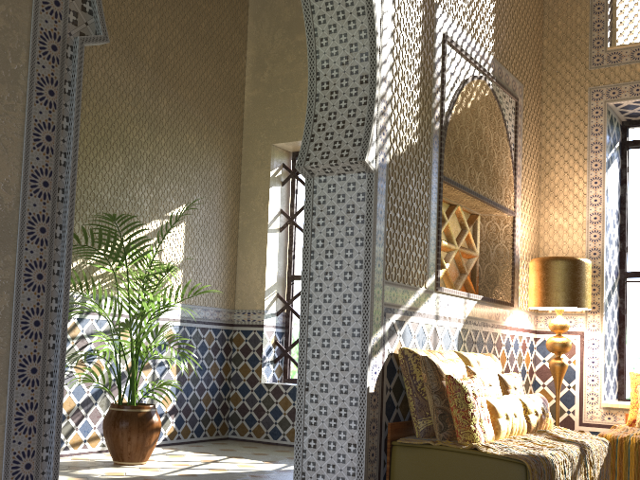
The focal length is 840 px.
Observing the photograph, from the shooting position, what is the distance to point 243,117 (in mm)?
14548

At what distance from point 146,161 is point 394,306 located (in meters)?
5.93

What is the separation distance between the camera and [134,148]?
1213 cm

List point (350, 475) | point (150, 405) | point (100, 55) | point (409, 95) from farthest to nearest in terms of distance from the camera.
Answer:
point (100, 55) > point (150, 405) > point (409, 95) > point (350, 475)

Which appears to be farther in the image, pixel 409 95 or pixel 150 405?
pixel 150 405

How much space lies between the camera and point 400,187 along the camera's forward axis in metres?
7.90

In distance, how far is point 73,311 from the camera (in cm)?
1080

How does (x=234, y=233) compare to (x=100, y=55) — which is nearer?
(x=100, y=55)

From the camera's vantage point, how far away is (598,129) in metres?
11.5

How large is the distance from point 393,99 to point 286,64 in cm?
673

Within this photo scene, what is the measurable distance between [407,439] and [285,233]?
7481 millimetres

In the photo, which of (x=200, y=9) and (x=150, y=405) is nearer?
(x=150, y=405)

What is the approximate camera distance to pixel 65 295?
4.25 metres

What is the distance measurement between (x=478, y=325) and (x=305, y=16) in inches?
157

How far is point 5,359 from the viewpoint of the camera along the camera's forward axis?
3.94 metres

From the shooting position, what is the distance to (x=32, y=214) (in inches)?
163

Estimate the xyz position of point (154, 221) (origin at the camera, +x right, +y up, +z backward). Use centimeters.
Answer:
(-248, 28, -1245)

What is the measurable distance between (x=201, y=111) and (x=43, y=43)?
9.37 meters

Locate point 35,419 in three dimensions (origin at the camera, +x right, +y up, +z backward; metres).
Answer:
(-1.42, -0.90, -4.08)

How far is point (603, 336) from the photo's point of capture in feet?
36.3

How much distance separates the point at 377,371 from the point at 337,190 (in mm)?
1645

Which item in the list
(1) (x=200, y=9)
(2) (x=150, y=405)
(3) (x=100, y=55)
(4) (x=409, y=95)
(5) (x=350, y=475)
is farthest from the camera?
(1) (x=200, y=9)

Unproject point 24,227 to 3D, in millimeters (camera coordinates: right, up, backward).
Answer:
(-1462, 63, -4082)
